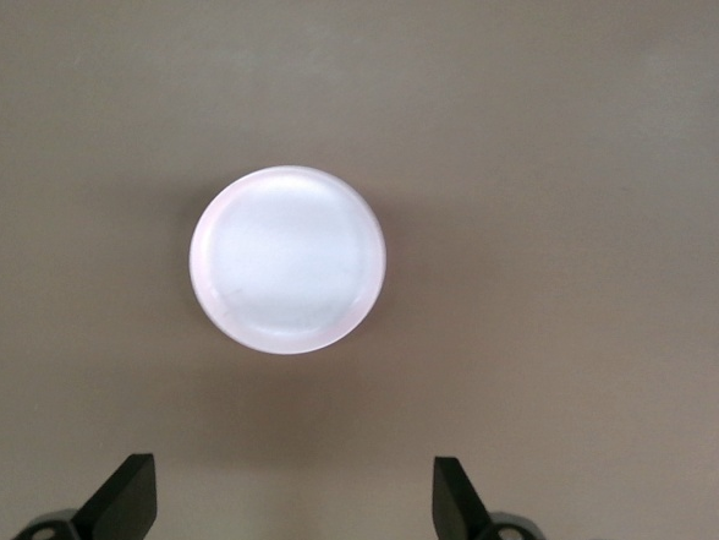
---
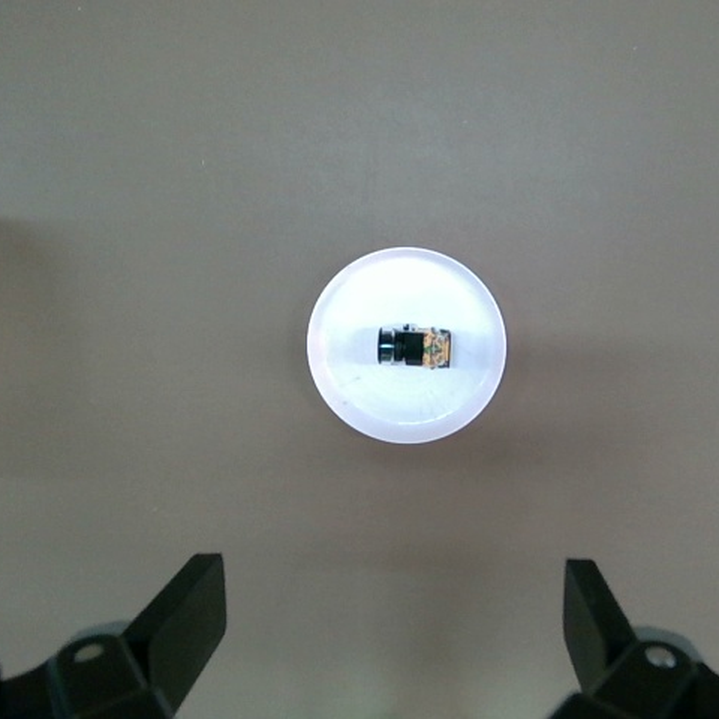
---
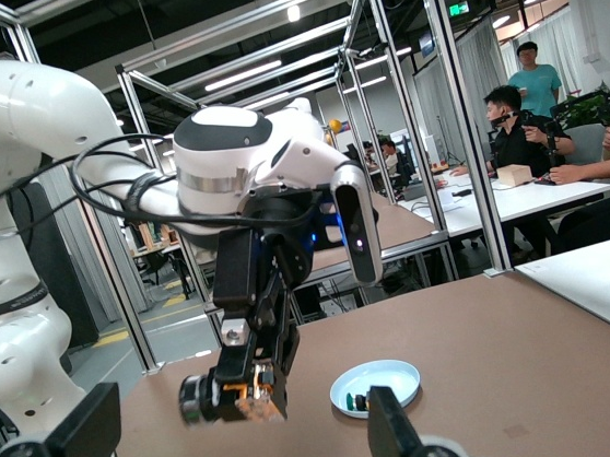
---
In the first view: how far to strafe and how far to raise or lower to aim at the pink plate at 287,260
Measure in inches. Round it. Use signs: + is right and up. -1, 2
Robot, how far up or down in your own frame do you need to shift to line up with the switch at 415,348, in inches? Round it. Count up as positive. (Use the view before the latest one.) 1
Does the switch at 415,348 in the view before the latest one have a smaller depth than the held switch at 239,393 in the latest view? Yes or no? no
